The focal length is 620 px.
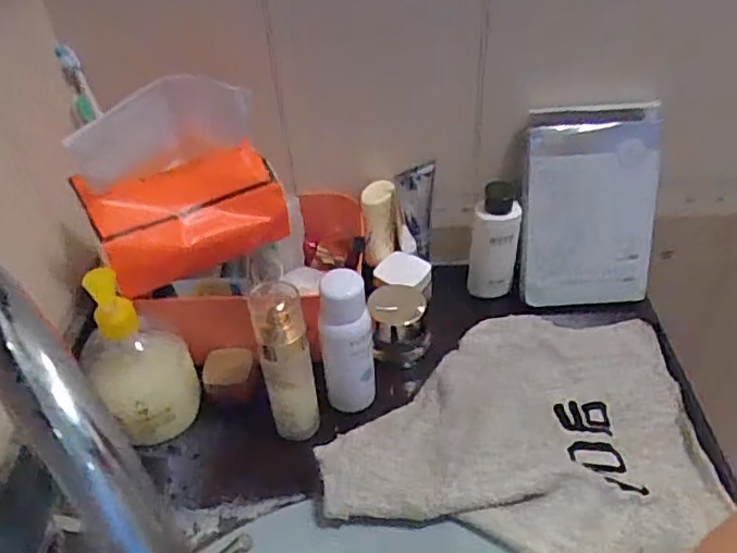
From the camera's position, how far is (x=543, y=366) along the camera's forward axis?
583mm

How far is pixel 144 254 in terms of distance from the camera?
49.8 cm

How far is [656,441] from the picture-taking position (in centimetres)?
52.9

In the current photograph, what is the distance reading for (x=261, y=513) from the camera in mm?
499

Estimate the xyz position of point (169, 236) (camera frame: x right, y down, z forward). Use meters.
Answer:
(-0.161, -0.032, 0.503)

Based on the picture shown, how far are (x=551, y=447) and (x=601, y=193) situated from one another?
0.258 m

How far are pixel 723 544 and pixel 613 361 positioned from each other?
28.6 centimetres

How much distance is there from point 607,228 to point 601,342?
0.116m

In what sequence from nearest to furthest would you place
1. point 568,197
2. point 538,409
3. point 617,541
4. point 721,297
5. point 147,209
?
point 617,541
point 147,209
point 538,409
point 568,197
point 721,297

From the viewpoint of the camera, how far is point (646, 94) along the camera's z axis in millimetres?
588

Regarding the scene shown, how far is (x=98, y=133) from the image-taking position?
0.444 meters

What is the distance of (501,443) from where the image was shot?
0.514 m

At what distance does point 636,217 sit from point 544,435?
249 millimetres

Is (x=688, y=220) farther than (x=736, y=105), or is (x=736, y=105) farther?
(x=688, y=220)

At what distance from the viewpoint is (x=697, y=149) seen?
607 millimetres

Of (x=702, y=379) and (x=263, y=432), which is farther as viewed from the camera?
(x=702, y=379)

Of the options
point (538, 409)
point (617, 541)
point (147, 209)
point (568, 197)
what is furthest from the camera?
point (568, 197)

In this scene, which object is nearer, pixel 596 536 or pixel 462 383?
pixel 596 536

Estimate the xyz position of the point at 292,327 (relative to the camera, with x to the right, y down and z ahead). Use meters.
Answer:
(-0.058, 0.038, 0.470)

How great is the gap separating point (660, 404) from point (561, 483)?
0.145 m

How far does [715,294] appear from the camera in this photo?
28.96 inches

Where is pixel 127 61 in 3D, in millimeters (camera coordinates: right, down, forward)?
(-240, -214, 620)

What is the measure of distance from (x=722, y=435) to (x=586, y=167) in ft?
1.512
